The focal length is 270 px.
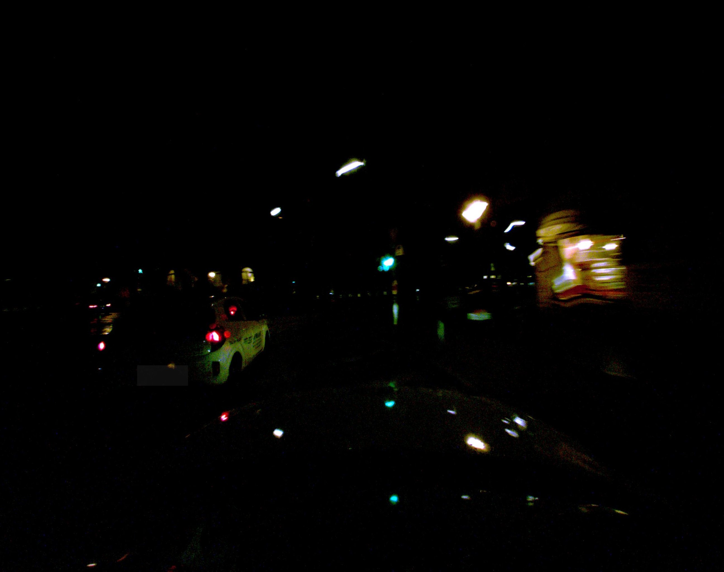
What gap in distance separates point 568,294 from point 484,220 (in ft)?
12.0

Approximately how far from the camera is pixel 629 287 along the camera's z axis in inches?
258

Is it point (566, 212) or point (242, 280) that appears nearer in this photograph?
point (566, 212)

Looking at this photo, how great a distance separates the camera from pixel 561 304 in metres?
8.26

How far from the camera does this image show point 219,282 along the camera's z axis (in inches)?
1303

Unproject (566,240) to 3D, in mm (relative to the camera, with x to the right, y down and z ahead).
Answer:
(6332, -1383, 8620)

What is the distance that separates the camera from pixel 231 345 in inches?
150

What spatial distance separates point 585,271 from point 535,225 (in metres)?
2.06

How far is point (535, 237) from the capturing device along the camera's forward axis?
25.3 feet

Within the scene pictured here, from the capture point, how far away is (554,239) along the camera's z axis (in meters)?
7.21

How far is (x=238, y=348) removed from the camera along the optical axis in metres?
4.16

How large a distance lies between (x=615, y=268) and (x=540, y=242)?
69.5 inches

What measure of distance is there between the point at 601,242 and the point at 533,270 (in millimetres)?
2013

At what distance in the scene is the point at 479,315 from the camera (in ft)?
24.8

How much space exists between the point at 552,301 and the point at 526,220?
281 cm

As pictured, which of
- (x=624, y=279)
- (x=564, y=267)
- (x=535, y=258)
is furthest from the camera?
(x=564, y=267)

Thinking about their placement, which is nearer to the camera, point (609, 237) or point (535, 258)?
point (609, 237)

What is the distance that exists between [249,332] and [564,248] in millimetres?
9208

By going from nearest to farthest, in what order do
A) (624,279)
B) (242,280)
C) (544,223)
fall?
(624,279) < (544,223) < (242,280)

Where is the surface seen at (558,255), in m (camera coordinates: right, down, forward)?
(6.04, -0.91, 8.53)

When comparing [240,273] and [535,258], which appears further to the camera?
[240,273]

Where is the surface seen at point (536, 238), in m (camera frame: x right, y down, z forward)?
(4.85, -1.31, 7.73)

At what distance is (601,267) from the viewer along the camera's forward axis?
7.99 meters
